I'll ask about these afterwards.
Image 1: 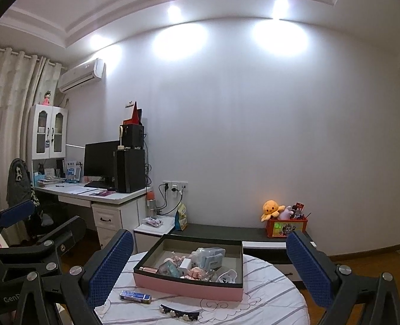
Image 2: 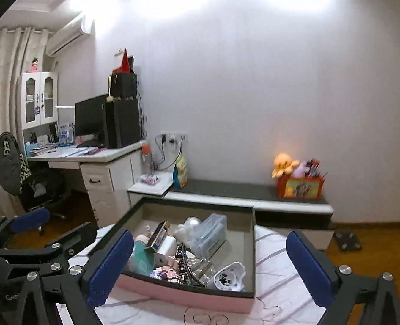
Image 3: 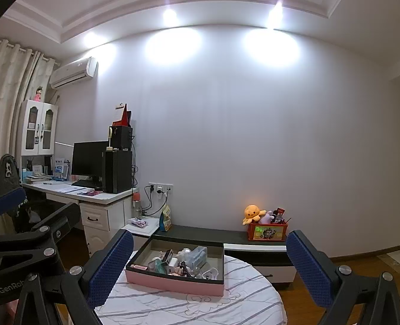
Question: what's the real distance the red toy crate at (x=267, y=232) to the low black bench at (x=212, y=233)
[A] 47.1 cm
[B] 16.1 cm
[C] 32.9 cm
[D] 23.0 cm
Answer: [A] 47.1 cm

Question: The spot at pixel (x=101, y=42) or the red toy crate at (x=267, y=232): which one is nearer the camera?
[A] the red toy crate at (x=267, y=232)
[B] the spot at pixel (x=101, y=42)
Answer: [A] the red toy crate at (x=267, y=232)

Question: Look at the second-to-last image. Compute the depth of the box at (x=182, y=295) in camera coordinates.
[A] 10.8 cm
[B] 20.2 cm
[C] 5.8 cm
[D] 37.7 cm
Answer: [B] 20.2 cm

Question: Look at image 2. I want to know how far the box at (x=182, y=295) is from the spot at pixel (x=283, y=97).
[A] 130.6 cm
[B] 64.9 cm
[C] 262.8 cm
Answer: [A] 130.6 cm

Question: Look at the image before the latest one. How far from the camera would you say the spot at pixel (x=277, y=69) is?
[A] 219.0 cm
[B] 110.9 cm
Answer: [B] 110.9 cm

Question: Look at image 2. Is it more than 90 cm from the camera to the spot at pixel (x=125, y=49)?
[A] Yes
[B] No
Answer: [A] Yes

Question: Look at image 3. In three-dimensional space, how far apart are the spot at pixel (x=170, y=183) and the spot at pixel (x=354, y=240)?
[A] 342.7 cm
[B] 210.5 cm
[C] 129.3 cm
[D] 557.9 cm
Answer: [B] 210.5 cm

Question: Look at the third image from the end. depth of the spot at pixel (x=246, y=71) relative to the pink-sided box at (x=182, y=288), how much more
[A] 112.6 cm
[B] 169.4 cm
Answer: [A] 112.6 cm

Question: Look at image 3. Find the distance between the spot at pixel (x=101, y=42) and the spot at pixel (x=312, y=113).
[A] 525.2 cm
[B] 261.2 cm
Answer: [B] 261.2 cm

